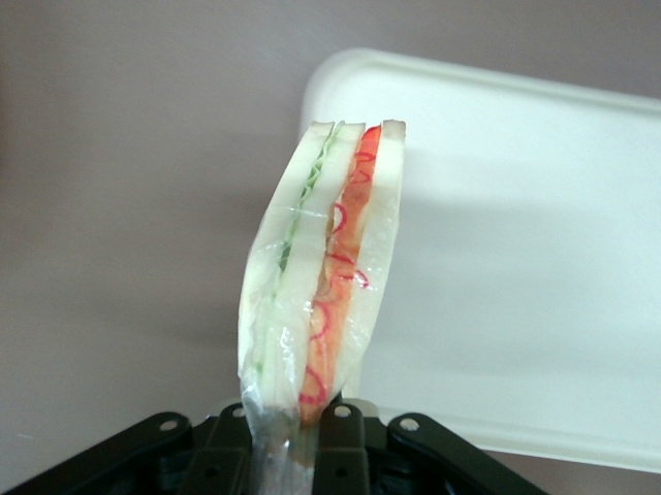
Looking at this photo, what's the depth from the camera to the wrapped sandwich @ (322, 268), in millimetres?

121 millimetres

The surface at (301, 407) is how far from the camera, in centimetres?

11.2 centimetres

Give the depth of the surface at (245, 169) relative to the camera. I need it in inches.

10.3 inches

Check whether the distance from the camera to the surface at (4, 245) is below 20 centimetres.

no

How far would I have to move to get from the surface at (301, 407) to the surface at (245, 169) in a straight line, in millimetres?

186 millimetres

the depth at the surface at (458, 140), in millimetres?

253 millimetres

